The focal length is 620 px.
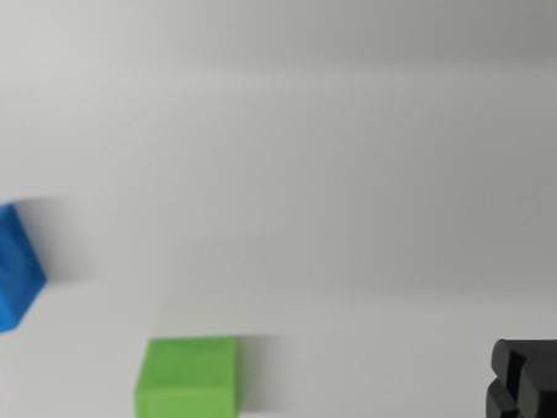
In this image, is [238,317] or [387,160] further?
[238,317]

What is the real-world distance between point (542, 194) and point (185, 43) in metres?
0.22

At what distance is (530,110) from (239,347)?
0.713ft

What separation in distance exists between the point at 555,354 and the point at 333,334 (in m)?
0.28

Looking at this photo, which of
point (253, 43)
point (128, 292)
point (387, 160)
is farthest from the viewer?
point (128, 292)

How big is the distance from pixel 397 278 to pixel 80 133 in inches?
7.91

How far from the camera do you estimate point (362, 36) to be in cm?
32.8

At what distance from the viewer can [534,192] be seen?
36.0 centimetres

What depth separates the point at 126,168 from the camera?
348mm

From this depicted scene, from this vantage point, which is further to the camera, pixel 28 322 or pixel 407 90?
pixel 28 322

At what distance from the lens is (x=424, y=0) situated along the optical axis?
1.059 feet

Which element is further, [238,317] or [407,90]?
[238,317]

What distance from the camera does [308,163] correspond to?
35.0cm

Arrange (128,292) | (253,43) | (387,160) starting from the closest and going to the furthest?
(253,43)
(387,160)
(128,292)

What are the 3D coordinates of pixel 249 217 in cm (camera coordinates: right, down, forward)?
(-1.7, 0.5, 36.0)

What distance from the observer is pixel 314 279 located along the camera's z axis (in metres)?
0.37

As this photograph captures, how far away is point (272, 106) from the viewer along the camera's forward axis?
13.32 inches

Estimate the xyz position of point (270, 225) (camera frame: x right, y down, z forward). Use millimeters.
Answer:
(-5, 9, 362)

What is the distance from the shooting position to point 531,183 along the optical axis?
14.11 inches

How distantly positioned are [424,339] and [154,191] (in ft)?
0.61

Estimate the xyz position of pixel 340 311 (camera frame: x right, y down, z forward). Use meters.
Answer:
(0.038, 0.062, 0.382)

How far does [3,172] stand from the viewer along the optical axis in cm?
34.6

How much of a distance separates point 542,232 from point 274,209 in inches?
6.13
